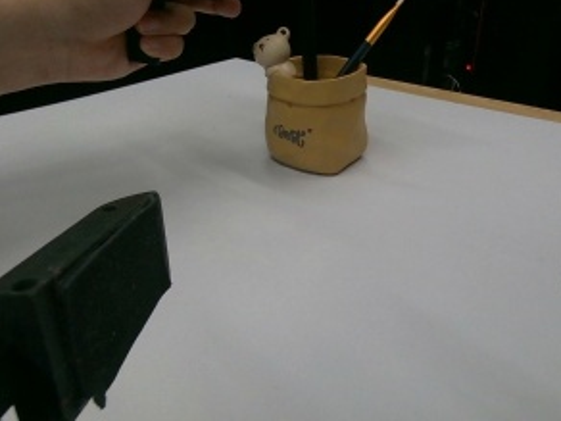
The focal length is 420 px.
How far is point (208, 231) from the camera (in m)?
0.271
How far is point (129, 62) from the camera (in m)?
0.297
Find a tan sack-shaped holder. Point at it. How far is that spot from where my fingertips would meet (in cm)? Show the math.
Where the fingertips would meet: pixel (362, 214), depth ≈ 11.2 cm
Tan sack-shaped holder: pixel (314, 114), depth ≈ 30.7 cm
Ahead = object depth − fingertip depth = 30.7 − 11.2 = 19.5 cm
Right of the fingertips ≈ -2.0 cm
Down from the fingertips ≈ -6.2 cm
Total distance = √(ahead² + right² + down²) = √(19.5² + (-2.0)² + (-6.2)²) = 20.6 cm
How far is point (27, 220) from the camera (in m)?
0.291
